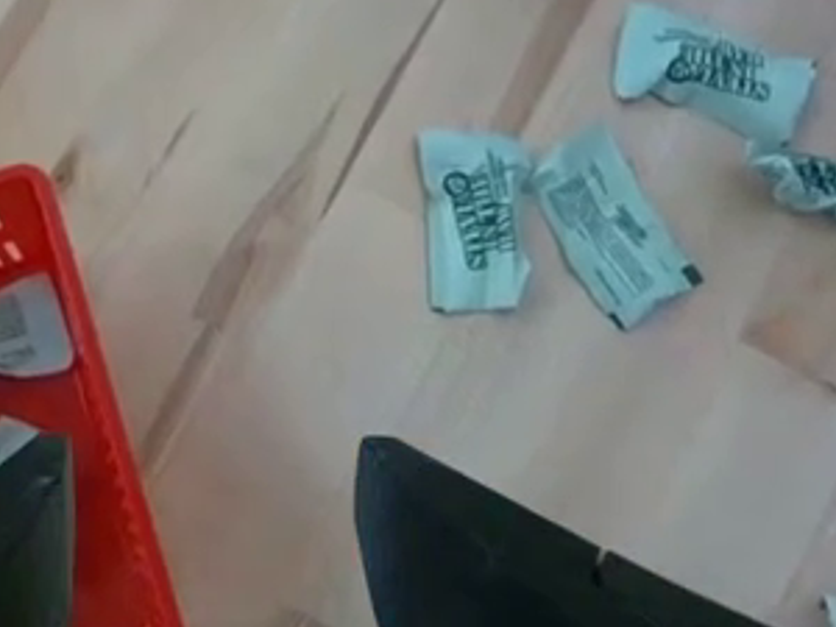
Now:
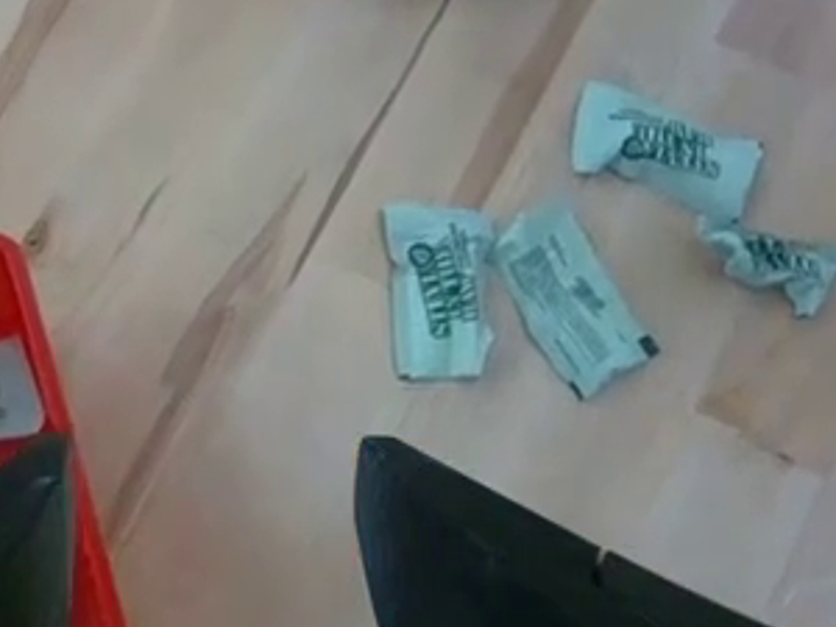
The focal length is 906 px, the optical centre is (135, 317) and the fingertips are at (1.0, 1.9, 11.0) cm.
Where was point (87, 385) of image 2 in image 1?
[117, 322]
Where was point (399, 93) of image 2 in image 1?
[438, 13]
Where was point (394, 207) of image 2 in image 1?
[429, 134]
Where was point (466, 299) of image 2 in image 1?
[503, 229]
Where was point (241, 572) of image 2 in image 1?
[273, 508]
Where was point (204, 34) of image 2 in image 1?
out of view
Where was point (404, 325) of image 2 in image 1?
[440, 257]
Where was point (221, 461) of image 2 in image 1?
[253, 397]
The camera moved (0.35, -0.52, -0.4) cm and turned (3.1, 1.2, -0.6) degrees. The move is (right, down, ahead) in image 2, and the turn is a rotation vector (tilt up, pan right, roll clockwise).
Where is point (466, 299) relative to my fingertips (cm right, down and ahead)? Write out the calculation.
In image 1: (503, 229)
Lens distortion: small
With the camera's turn undone = (503, 229) rotated by (-3.1, -1.2, 0.6) degrees = (480, 282)
Disparity in y = 282 − 299 = -17 px
Pixels from centre = 282 − 317 = -35 px
Depth = (focal length × move down − pixels from centre × move ahead) ÷ disparity = (906 × (-0.52) − (-35) × (-0.4)) ÷ (-17) = (-471.12 − 14) ÷ (-17) = -485.12 ÷ (-17) = 28.5 cm
Right of the camera = (x − centre x) × depth ÷ focal length = (466 − 135) × 28.5 ÷ 906 = 10.4 cm
Down from the camera = (y − centre y) × depth ÷ focal length = (299 − 317) × 28.5 ÷ 906 = -0.6 cm
From the fingertips = (right, down, depth) − fingertips = (10.4, -0.6, 28.5) − (1.0, 1.9, 11.0) = (9.4, -2.5, 17.5) cm
Between the fingers? no
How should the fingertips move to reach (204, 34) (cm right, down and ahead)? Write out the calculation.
In image 1: out of view, so can't triangulate
Depth ≈ 32.4 cm
Right of the camera = (x − centre x) × depth ÷ focal length = (204 − 135) × 32.4 ÷ 906 = 2.5 cm
Down from the camera = (y − centre y) × depth ÷ focal length = (34 − 317) × 32.4 ÷ 906 = -10.1 cm
From the fingertips = (right, down, depth) − fingertips = (2.5, -10.1, 32.4) − (1.0, 1.9, 11.0) = (1.5, -12.0, 21.4) cm
Between the fingers? no
